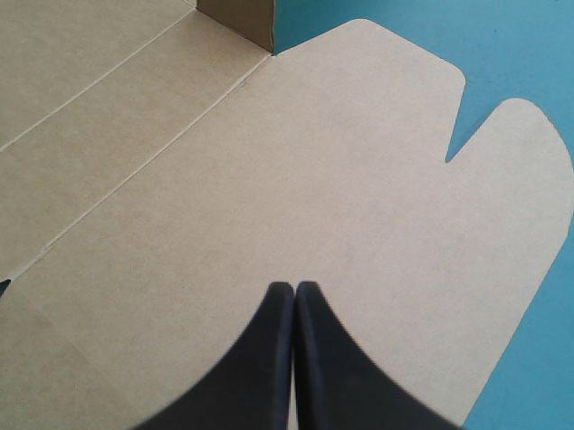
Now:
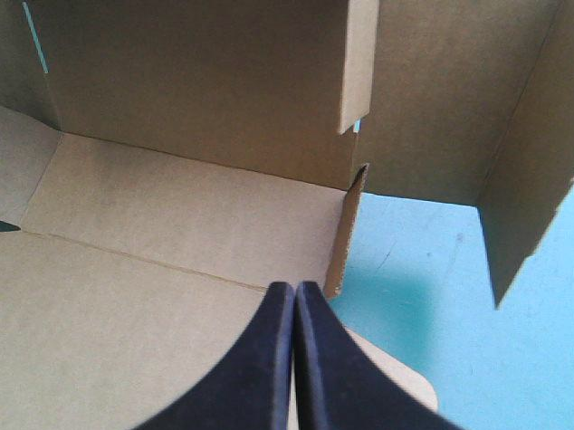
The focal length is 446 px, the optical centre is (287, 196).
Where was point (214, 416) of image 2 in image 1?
on the gripper
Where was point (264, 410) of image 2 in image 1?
on the gripper
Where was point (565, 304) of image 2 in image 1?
out of view
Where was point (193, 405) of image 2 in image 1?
on the gripper
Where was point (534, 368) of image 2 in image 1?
out of view
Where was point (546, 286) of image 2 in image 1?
out of view
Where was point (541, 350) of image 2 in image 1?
out of view
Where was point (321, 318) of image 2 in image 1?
on the gripper
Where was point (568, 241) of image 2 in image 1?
out of view
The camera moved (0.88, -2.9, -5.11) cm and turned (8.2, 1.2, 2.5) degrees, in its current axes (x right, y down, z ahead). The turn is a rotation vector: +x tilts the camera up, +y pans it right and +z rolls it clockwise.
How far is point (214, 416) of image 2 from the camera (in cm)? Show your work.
In image 1: it moves with the camera, so can't triangulate
Depth ≈ 6.3 cm
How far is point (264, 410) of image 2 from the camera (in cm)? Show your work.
In image 1: it moves with the camera, so can't triangulate
Depth ≈ 6.5 cm
